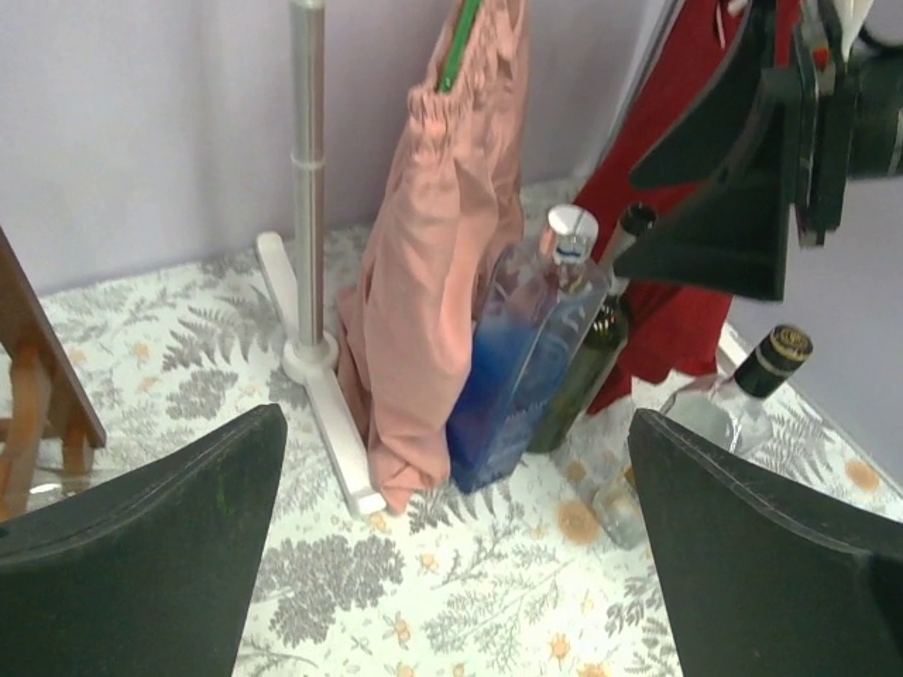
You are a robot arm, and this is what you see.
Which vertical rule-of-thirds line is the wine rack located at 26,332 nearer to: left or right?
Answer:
Left
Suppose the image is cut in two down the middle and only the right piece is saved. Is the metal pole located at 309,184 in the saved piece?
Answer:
No
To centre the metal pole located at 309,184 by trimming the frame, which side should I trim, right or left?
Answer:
Right
